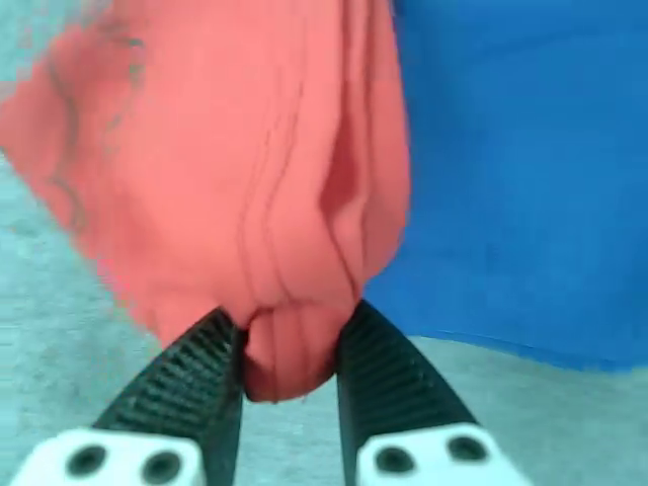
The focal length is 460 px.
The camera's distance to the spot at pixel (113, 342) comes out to 23.5 centimeters.
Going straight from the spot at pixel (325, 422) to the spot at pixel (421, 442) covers 18.1 centimeters.
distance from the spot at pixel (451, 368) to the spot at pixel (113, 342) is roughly 17.0 centimeters
